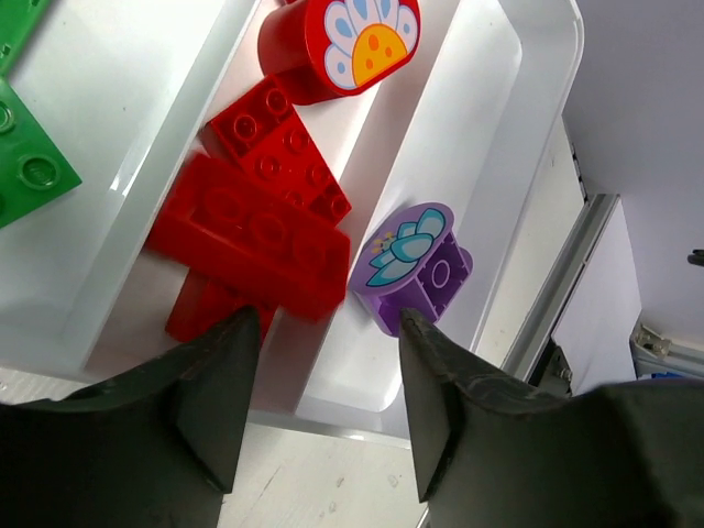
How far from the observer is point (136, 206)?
135mm

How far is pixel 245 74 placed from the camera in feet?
0.54

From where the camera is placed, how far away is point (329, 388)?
0.22 meters

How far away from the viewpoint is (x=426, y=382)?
0.10 meters

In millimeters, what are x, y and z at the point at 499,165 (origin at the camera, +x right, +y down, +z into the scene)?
(99, -65, 273)

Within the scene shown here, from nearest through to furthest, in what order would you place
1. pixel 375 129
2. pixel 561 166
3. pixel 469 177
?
1. pixel 375 129
2. pixel 469 177
3. pixel 561 166

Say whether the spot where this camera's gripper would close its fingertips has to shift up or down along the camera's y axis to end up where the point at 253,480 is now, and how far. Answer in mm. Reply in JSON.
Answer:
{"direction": "down", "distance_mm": 86}

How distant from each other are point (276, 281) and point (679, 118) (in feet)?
1.31

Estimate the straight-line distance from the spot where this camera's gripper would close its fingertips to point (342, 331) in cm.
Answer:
7.6

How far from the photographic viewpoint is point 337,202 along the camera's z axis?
18.1 centimetres

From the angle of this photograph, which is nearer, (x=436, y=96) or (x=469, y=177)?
(x=436, y=96)

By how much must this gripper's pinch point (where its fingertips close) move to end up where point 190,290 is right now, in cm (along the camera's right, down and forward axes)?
(-5.0, -0.9, 0.6)

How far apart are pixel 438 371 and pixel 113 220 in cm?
11.8

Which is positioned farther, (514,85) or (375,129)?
(514,85)

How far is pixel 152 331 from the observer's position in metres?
0.16

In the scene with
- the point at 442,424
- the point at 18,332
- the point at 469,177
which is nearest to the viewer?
the point at 442,424

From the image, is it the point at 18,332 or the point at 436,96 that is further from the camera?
the point at 436,96

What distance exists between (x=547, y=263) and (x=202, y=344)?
1.165 ft

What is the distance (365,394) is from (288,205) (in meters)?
0.13

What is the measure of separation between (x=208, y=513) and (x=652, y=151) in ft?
1.56

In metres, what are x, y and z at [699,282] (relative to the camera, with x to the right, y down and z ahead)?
(0.421, 0.017, 0.505)

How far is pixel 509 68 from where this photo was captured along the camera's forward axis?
0.925 feet

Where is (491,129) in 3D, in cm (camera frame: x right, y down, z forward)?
(9.6, -9.0, 28.0)

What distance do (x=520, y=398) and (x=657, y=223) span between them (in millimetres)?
518

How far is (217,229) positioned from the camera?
13.7 centimetres

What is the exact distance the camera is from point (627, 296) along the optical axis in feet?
1.80

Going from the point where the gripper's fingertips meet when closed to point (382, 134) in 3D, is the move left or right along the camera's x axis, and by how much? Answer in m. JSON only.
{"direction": "right", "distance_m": 0.023}
